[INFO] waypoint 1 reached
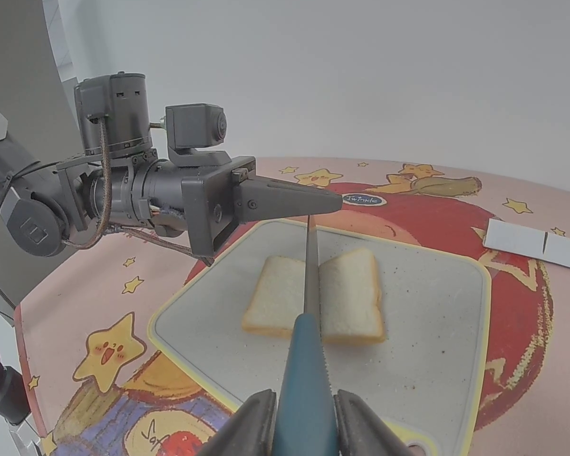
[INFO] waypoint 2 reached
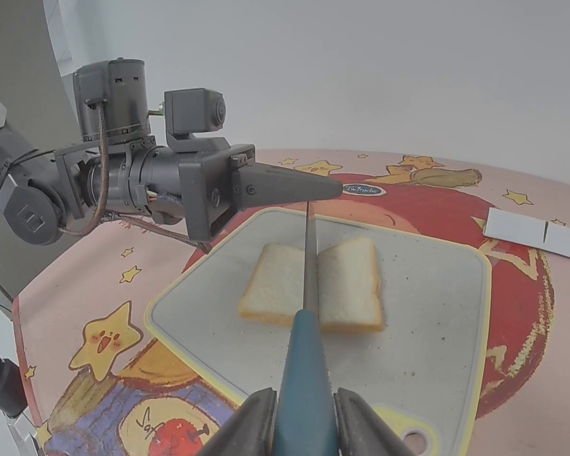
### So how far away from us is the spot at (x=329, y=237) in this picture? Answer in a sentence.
It's about 244 mm away.

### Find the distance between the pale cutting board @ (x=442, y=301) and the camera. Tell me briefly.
Estimated at 151 mm.

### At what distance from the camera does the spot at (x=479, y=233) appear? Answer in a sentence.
The camera is 207 mm from the spot at (x=479, y=233).

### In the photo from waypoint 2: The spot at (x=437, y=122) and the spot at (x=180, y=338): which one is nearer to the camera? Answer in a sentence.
The spot at (x=180, y=338) is closer.

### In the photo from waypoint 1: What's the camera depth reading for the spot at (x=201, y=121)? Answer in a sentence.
Its depth is about 161 mm.

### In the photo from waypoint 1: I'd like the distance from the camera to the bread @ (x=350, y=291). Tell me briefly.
177 mm or so.

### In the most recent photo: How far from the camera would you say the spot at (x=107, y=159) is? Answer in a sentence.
Its depth is about 157 mm.

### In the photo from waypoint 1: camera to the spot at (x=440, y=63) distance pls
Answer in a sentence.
It's roughly 311 mm from the lens.

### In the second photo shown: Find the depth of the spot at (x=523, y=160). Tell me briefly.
Looks like 299 mm.

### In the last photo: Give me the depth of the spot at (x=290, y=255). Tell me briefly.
212 mm or so.

